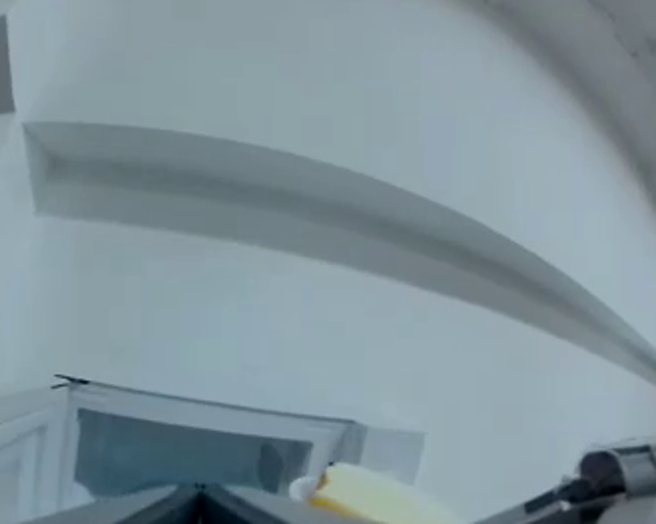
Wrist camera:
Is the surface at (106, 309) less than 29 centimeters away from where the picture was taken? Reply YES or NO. NO
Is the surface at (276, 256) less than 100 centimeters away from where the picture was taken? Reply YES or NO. YES
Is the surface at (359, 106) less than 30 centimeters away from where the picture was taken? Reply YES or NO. NO
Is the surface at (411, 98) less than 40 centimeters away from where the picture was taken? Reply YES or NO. NO
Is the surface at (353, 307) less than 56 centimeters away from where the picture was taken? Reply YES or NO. NO
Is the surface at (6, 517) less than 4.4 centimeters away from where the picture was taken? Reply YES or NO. NO
